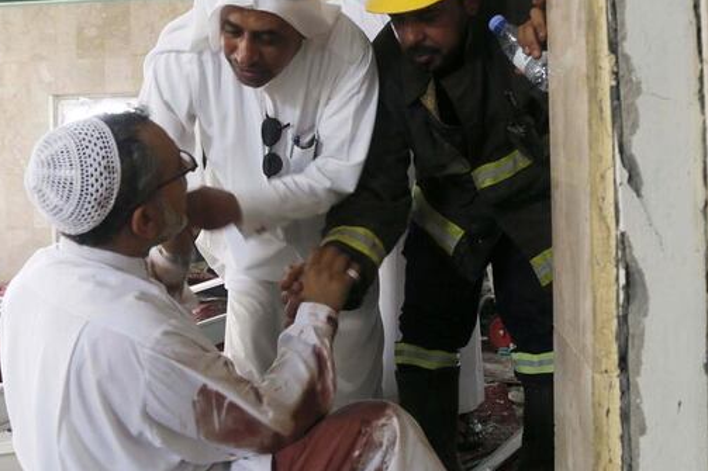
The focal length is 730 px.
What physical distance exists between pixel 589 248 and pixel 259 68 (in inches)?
45.8

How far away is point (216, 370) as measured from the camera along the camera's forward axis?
1278 mm

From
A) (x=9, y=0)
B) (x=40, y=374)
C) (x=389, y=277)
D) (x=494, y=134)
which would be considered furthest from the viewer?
(x=9, y=0)

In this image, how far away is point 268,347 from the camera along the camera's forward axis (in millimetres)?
2158

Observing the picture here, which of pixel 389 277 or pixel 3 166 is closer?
pixel 389 277

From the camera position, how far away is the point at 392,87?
1970mm

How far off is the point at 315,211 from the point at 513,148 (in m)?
0.56

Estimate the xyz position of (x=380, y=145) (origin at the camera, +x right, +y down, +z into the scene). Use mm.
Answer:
(75, -249, 1993)

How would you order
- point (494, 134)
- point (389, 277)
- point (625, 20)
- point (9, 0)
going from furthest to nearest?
point (9, 0), point (389, 277), point (494, 134), point (625, 20)

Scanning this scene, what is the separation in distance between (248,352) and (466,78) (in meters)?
0.99

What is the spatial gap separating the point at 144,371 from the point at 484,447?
5.48ft

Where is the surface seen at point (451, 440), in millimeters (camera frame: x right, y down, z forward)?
(278, 583, 2075)

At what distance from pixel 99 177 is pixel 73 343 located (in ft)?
0.92

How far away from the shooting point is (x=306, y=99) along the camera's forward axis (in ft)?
6.79

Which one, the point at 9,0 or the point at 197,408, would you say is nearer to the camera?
the point at 197,408

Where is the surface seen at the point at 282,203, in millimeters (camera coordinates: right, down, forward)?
(-187, -87, 1931)

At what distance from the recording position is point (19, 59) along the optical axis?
7859 mm

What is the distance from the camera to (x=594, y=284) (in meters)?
1.00

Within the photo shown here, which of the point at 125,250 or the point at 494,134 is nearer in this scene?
the point at 125,250

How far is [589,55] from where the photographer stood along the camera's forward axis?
3.17 feet

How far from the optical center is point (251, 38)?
1870 mm

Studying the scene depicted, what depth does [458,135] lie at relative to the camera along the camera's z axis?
1844 millimetres

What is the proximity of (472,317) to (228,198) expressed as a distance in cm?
78
